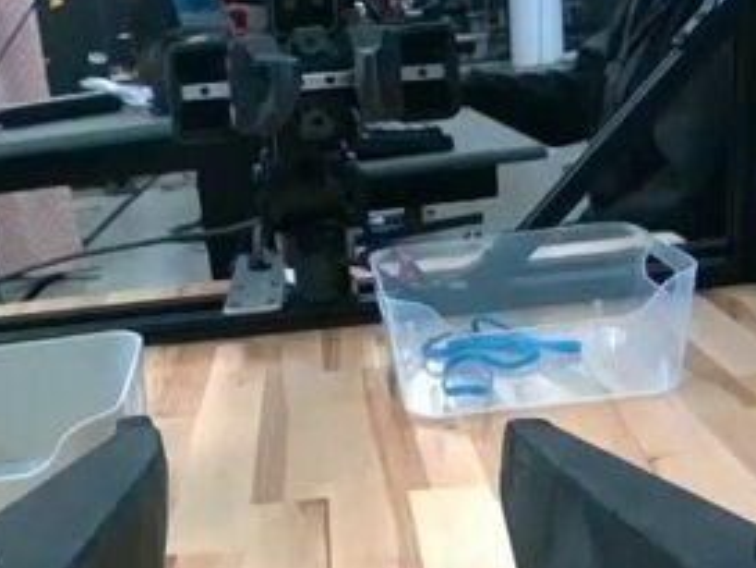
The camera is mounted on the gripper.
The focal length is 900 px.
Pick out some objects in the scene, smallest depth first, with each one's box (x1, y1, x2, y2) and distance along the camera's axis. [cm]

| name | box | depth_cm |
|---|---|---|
| blue cable | [421, 316, 582, 396] | 61.5 |
| clear plastic bin | [371, 224, 695, 418] | 71.6 |

